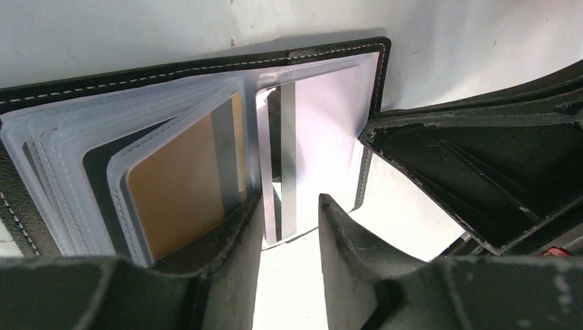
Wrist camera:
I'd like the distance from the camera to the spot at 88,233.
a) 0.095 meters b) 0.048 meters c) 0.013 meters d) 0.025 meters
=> a) 0.095 meters
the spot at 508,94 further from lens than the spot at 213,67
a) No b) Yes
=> b) Yes
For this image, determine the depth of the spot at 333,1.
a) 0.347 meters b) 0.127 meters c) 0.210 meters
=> b) 0.127 meters
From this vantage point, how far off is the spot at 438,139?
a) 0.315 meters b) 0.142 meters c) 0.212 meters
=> b) 0.142 meters
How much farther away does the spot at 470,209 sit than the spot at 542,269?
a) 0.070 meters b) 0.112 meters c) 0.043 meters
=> b) 0.112 meters
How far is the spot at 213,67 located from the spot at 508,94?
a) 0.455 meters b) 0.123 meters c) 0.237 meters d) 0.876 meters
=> b) 0.123 meters
